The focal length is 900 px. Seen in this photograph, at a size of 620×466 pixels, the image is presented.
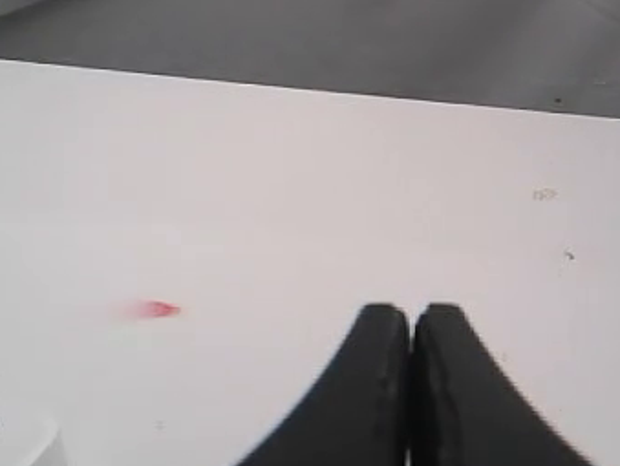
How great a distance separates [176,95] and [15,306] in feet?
0.85

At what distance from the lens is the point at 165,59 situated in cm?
98.1

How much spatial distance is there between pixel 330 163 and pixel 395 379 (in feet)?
1.64

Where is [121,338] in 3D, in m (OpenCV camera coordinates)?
(-0.088, 0.049, 0.442)

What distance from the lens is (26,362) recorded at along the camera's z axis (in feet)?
1.41

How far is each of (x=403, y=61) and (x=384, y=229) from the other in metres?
0.46

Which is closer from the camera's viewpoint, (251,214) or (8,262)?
(8,262)

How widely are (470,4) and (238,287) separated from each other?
0.53m

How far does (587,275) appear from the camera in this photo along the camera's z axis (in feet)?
1.59

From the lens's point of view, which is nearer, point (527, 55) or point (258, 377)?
point (258, 377)

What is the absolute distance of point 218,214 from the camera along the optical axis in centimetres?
53.7

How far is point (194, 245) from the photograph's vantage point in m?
0.51

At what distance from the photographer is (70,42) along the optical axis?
0.98m

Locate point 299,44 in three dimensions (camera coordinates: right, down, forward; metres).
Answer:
(-0.012, -0.199, 0.946)

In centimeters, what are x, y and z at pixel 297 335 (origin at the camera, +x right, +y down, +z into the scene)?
(-0.6, 4.9, 44.2)

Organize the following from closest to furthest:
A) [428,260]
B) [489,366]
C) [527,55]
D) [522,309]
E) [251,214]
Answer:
[489,366] < [522,309] < [428,260] < [251,214] < [527,55]

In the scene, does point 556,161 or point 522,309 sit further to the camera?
point 556,161

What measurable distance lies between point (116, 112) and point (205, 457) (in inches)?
13.39

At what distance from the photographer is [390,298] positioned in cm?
46.7

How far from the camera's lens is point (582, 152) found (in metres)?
0.61

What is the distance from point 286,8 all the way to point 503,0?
0.735 ft

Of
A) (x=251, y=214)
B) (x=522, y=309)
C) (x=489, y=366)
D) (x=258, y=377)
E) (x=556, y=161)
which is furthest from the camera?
(x=556, y=161)

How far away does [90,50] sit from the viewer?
986 millimetres
